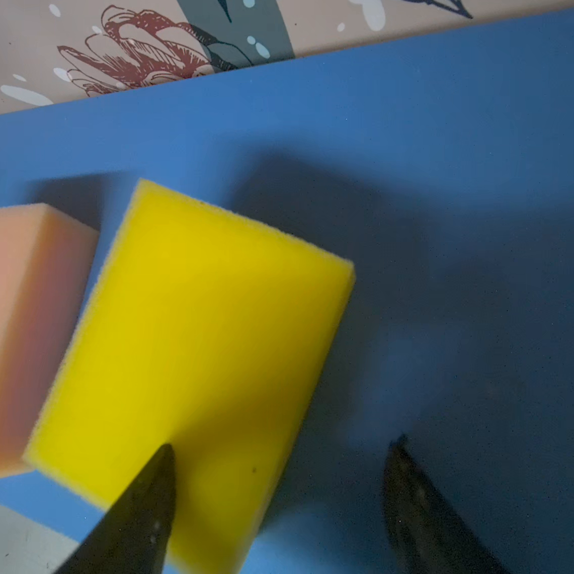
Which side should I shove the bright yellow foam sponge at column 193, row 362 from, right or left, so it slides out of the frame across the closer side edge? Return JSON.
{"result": "right"}
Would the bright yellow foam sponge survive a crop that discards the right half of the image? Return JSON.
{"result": "yes"}
